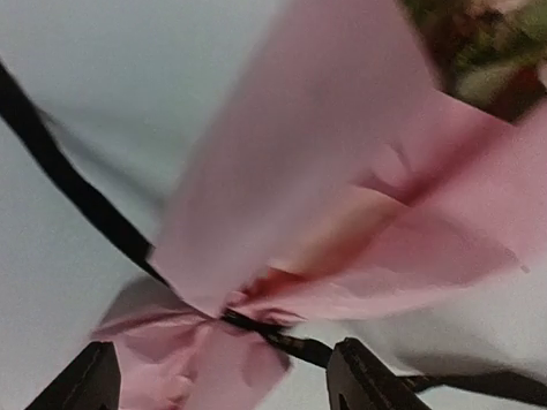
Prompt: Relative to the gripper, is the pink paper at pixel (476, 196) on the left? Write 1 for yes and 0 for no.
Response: 0

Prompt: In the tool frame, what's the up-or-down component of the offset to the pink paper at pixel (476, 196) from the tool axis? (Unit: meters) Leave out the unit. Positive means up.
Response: 0.009

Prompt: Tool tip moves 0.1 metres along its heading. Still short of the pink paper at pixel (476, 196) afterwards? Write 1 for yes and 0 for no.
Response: 0

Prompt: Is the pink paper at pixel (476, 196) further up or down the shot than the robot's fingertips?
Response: up

